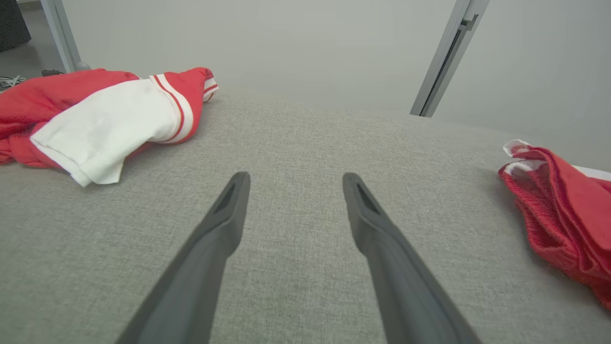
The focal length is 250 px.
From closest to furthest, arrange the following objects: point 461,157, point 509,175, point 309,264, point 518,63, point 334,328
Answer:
point 334,328, point 309,264, point 509,175, point 461,157, point 518,63

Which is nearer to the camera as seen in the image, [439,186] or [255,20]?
[439,186]

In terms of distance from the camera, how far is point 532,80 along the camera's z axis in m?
0.585

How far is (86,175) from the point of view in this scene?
0.176 m

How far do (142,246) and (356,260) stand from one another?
14.0 cm

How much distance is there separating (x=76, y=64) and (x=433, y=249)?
3.350ft

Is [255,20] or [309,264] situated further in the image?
[255,20]

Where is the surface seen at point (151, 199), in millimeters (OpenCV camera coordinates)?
(-117, 21, 187)

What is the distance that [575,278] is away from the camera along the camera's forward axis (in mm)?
165

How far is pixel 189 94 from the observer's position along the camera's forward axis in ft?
0.860

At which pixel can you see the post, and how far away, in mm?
(446, 55), 593 mm

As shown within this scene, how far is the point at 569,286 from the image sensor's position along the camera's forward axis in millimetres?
168

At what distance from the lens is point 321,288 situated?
0.152m

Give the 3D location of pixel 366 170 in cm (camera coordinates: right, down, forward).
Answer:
(5.9, -0.1, 23.8)

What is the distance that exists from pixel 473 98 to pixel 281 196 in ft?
2.190

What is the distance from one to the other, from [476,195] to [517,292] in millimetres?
91

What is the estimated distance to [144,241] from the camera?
0.160 meters

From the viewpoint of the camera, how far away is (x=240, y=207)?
85 mm
